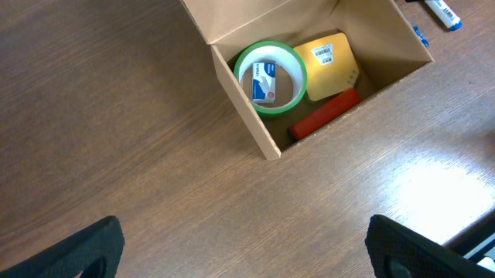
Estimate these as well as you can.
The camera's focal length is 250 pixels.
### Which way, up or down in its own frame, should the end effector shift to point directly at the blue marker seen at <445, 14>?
Up.

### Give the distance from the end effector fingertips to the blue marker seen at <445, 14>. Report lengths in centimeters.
44.0 cm.

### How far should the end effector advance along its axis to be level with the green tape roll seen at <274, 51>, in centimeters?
26.1 cm.

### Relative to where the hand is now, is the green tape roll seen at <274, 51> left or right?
Right.

